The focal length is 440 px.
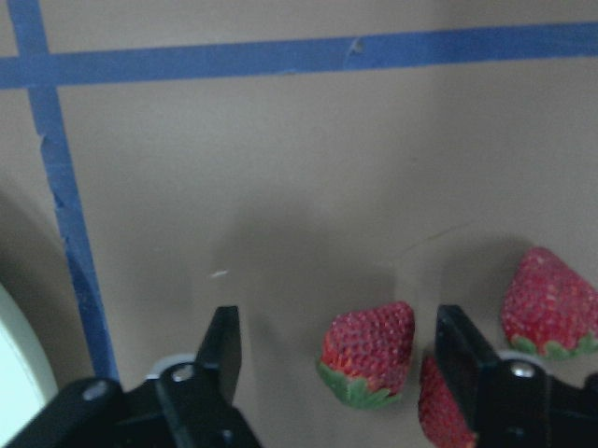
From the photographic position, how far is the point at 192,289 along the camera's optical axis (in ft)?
0.524

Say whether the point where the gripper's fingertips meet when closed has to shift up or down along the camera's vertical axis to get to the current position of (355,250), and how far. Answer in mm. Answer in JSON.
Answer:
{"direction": "up", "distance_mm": 29}

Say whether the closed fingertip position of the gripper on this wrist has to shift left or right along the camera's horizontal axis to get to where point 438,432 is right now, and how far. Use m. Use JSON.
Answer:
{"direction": "right", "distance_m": 0.034}

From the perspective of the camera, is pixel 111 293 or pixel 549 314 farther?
pixel 111 293

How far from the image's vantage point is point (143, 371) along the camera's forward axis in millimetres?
172

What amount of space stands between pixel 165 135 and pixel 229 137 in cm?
2.1

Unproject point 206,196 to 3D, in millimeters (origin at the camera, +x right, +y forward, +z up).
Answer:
(-34, 148, 9)

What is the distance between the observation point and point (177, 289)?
160mm

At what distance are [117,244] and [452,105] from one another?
4.81 inches

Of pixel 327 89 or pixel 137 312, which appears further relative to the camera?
pixel 137 312

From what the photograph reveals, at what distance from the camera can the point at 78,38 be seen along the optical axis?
5.22 inches

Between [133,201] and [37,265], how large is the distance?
4.5 centimetres

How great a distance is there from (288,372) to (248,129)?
0.311ft

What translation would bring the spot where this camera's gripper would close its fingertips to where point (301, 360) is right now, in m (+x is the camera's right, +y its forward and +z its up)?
(-0.013, 0.010, -0.015)

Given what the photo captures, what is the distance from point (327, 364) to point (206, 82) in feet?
0.322

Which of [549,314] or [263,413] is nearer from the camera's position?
[549,314]

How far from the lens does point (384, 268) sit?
15.5cm

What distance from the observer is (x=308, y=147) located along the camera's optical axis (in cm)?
14.2

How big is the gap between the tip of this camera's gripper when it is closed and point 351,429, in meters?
0.052

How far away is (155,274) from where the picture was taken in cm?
15.8

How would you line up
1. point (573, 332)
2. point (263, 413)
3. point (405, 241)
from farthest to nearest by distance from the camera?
point (263, 413) > point (405, 241) > point (573, 332)

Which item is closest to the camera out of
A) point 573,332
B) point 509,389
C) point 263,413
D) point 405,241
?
point 509,389

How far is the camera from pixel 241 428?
80mm

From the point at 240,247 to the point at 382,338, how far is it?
5.7 centimetres

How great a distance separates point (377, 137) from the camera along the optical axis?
5.53 inches

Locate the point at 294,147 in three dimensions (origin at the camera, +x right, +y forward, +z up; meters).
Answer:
(-0.004, 0.142, 0.024)

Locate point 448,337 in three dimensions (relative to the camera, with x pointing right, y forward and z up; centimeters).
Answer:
(4.4, 13.7, -3.6)
